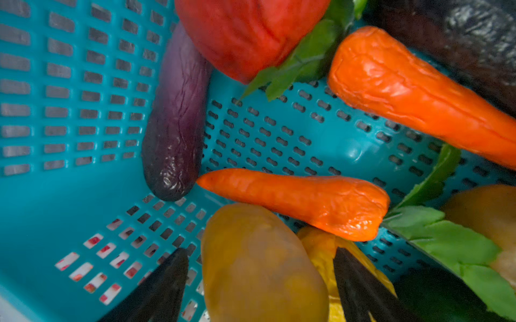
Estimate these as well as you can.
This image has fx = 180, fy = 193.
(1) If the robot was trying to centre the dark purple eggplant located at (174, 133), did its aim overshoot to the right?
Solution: Yes
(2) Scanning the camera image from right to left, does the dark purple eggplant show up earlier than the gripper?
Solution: No
